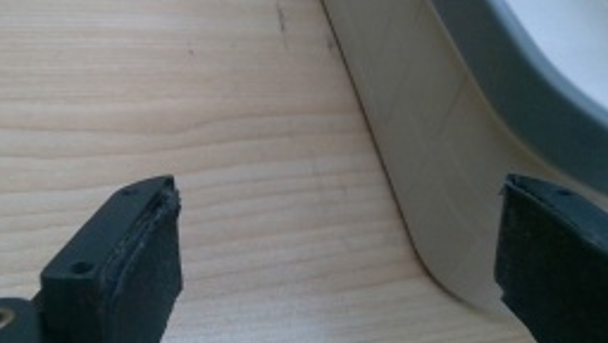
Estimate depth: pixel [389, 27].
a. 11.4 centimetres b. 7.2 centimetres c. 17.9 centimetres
c. 17.9 centimetres
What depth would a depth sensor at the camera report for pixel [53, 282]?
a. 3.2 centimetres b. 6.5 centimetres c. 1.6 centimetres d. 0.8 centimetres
b. 6.5 centimetres
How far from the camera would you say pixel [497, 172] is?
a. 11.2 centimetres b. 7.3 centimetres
a. 11.2 centimetres
